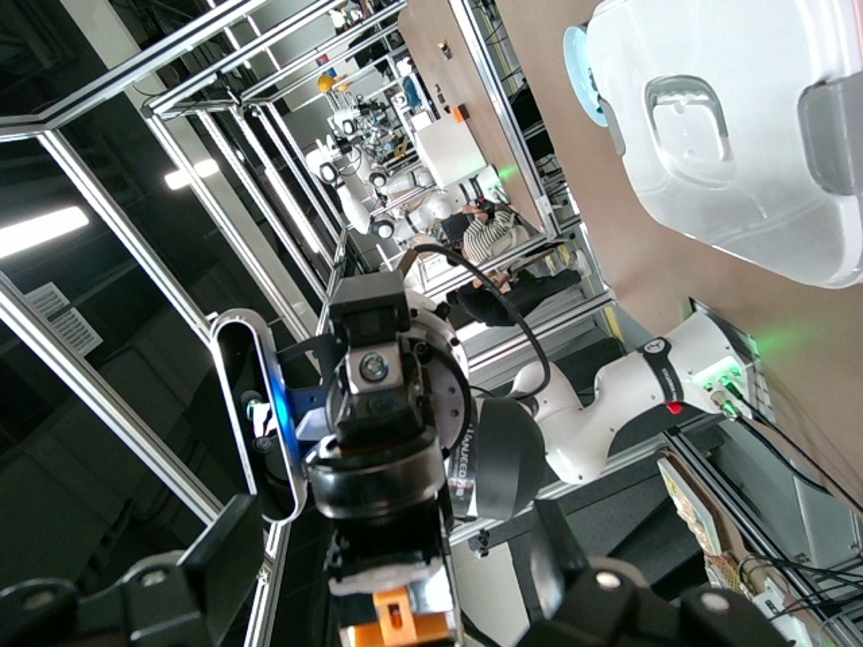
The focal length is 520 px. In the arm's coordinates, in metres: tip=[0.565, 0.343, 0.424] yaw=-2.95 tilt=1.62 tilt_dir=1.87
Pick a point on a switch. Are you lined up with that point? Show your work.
Switch: pixel (394, 616)
Where the gripper would land if lowered straight down: right of the picture
Offset right in the picture ≈ 0.037 m, ignoring height (the point only appears left of the landing spot because of the viewpoint)
Offset up in the picture ≈ -0.006 m
Picture right, in the arm's axes = (cos(yaw), sin(yaw)) = (cos(-2.95), sin(-2.95)) = (-0.982, -0.190)
Picture up, in the arm's axes = (-sin(yaw), cos(yaw)) = (0.190, -0.982)
Move = offset right · picture right + offset up · picture up = 0.037 · (-0.982, -0.190) + (-0.006) · (0.190, -0.982) = (-0.037, -0.001) m
New position = tip + move = (0.565, 0.343) + (-0.037, -0.001) = (0.528, 0.342) m
Distance to move = √((-0.037)² + (-0.001)²) = 0.037 m
Lined up (within 0.02 m)? 0.037 ≥ 0.02, so no
